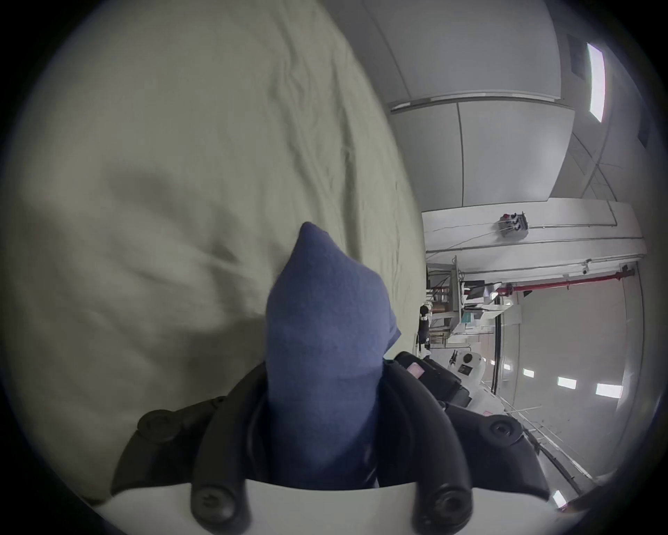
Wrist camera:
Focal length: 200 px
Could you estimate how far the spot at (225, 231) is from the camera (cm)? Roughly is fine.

9 centimetres.

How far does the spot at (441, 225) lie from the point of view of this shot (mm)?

2429 millimetres.

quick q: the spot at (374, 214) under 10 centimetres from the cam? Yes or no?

No.

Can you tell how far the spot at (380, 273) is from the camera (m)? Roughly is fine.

0.33 metres.

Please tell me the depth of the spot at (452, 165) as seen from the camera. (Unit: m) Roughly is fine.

1.31 metres.

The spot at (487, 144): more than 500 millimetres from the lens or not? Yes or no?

Yes.

